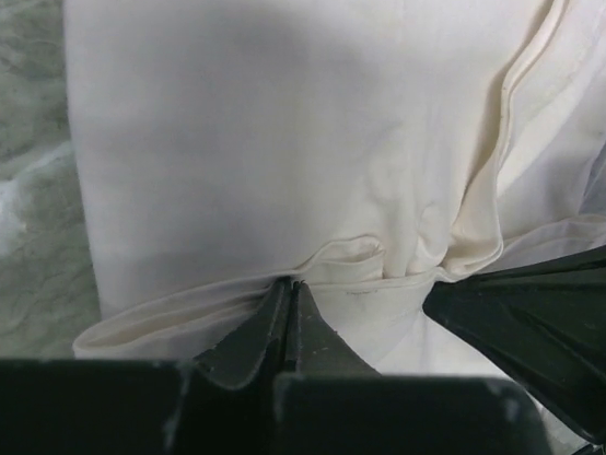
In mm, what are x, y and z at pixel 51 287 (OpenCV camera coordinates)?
(-69, 16, 117)

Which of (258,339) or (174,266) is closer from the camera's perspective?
(258,339)

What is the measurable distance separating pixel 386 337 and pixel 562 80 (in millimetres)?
134

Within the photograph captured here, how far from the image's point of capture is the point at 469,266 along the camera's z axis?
17.6cm

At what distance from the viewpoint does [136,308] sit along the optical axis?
123 millimetres

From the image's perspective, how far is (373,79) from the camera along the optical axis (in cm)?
14.0

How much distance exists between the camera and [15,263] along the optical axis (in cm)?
11.1

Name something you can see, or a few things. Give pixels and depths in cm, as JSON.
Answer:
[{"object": "cream cloth", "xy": [269, 139], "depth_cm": 12.9}]

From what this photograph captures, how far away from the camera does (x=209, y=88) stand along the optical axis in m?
0.117

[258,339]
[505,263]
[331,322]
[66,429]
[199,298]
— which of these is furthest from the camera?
[505,263]

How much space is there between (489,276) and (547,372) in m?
0.041

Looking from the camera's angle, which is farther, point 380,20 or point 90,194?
point 380,20

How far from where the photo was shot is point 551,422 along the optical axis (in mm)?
347

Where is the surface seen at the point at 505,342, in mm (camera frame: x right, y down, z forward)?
(80, 46, 166)

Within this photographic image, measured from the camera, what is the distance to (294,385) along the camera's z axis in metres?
0.033

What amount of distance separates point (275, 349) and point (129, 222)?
5.8 centimetres

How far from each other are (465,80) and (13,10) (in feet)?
0.463

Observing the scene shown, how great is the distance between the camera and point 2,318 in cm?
11.4
